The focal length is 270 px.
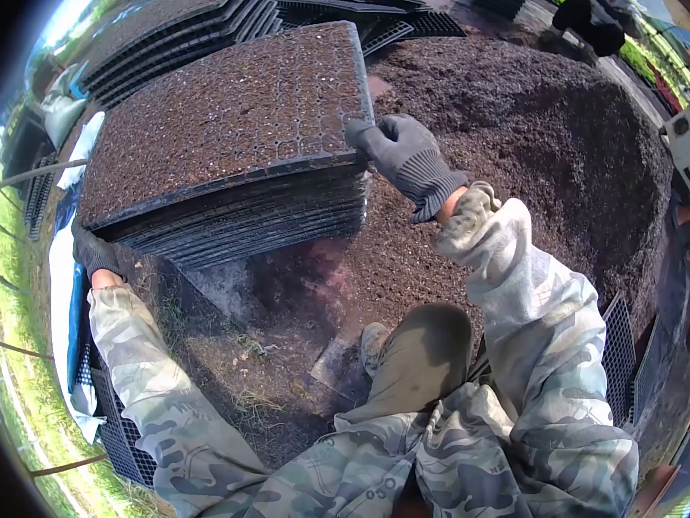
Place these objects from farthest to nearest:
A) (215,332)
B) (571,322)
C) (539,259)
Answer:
(215,332) → (539,259) → (571,322)

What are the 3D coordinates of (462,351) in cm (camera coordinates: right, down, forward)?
(16.1, 12.9, 32.7)

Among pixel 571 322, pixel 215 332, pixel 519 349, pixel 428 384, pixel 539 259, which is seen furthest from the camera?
pixel 215 332

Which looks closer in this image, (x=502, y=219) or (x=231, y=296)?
(x=502, y=219)

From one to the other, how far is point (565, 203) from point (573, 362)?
711mm

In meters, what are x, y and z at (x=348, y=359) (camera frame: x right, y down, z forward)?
(0.007, 0.272, 0.687)

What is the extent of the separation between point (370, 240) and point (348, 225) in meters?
0.080

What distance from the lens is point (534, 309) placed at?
7.11 inches

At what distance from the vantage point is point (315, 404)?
26.97 inches

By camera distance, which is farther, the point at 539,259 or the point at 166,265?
the point at 166,265

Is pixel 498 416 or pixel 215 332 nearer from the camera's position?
pixel 498 416

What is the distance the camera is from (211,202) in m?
0.329

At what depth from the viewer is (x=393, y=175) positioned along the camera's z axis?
0.240m

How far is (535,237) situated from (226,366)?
40.42 inches

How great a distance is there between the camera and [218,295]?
74.7 centimetres

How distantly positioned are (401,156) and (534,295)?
0.175m

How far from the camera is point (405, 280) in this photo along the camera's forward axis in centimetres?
68.9

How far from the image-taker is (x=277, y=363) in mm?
703

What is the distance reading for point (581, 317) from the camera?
0.514 ft

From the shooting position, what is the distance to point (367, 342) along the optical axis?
0.646 m

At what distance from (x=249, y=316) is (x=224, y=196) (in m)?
0.487

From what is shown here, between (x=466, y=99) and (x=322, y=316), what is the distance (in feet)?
2.523

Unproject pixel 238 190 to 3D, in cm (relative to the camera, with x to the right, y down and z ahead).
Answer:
(-13.7, -8.7, 31.4)
